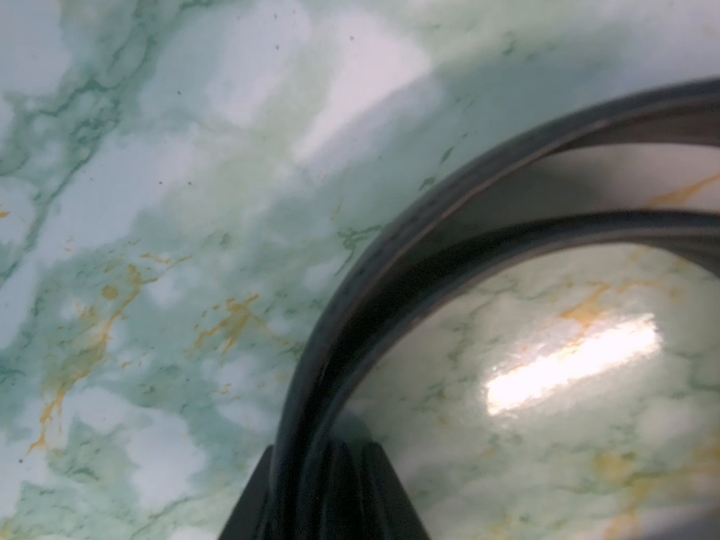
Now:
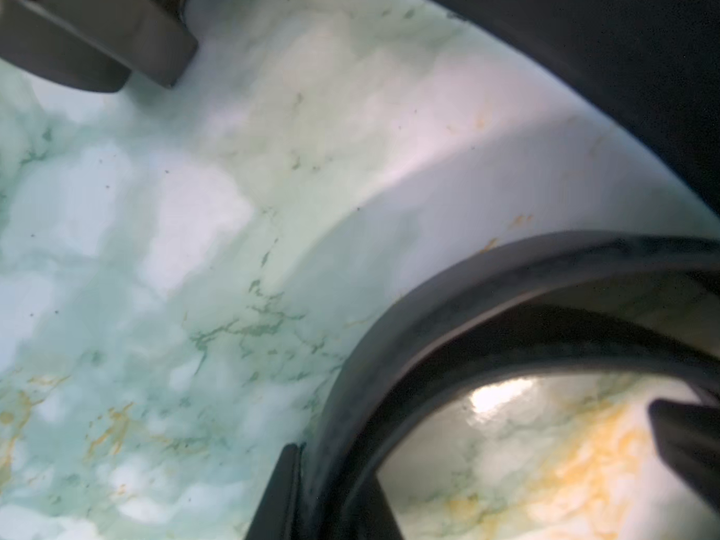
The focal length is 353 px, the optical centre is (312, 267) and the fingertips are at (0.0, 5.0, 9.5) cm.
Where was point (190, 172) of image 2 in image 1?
[378, 42]
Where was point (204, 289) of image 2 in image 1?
[366, 180]
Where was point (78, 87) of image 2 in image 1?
out of view
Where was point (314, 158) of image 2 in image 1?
[532, 44]
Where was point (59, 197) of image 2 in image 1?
[218, 51]
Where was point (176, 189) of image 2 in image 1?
[358, 60]
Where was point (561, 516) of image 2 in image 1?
out of view
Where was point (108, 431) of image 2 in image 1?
[222, 324]
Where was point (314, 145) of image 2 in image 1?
[536, 29]
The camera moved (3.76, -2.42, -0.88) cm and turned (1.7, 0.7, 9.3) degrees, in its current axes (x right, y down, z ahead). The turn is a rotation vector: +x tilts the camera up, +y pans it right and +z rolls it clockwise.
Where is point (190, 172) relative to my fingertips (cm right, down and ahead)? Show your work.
In image 1: (378, 42)
Lens distortion: small
Without the rotation = (378, 42) rotated by (-1.7, -0.7, -9.3) degrees = (337, 50)
Disparity in x = 337 - 190 = 147 px
Pixels from centre = 337 - 312 = 25 px
Depth = (focal length * move right - pixels from centre * move ahead) / disparity = (353 * 3.76 - 25 * (-0.88)) / 147 = (1327.28 - (-22)) / 147 = 1349.28 / 147 = 9.2 cm
Right of the camera: about -3.2 cm
Down from the camera: about -2.3 cm
From the fingertips = (right, down, depth) - fingertips = (-3.2, -2.3, 9.2) - (0.0, 5.0, 9.5) = (-3.2, -7.3, -0.3) cm
Between the fingers? no
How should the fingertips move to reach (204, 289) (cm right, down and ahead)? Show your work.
In image 1: (366, 180)
Lens distortion: small
Without the rotation = (366, 180) rotated by (-1.7, -0.7, -9.3) degrees = (347, 184)
Disparity in x = 347 - 204 = 143 px
Pixels from centre = 347 - 312 = 35 px
Depth = (focal length * move right - pixels from centre * move ahead) / disparity = (353 * 3.76 - 35 * (-0.88)) / 143 = (1327.28 - (-30.8)) / 143 = 1358.08 / 143 = 9.5 cm
Right of the camera = (x - centre x) * depth / focal length = (204 - 312) * 9.5 / 353 = -2.9 cm
Down from the camera = (y - centre y) * depth / focal length = (289 - 267) * 9.5 / 353 = 0.6 cm
From the fingertips = (right, down, depth) - fingertips = (-2.9, 0.6, 9.5) - (0.0, 5.0, 9.5) = (-2.9, -4.4, 0.0) cm
Between the fingers? no
